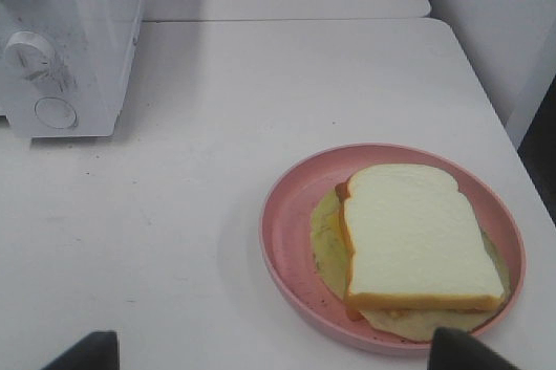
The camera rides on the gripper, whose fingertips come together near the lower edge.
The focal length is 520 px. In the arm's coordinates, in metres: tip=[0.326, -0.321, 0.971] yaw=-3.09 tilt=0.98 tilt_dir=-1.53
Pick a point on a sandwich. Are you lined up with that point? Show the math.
Sandwich: at (415, 241)
Going straight down, the gripper lands: below the image
Error right in the image ≈ 0.113 m
Error up in the image ≈ 0.168 m
Image right, in the arm's axes = (cos(yaw), sin(yaw)) = (cos(-3.09), sin(-3.09)) = (-0.999, -0.052)
Image up, in the arm's axes = (-sin(yaw), cos(yaw)) = (0.052, -0.999)
Move = error right × image right + error up × image up = 0.113 × (-0.999, -0.052) + 0.168 × (0.052, -0.999) = (-0.104, -0.174) m
Target = tip + move = (0.326, -0.321) + (-0.104, -0.174) = (0.222, -0.495) m
Distance to move = √((-0.104)² + (-0.174)²) = 0.203 m
Lined up (within 0.02 m)? 0.203 ≥ 0.02, so no
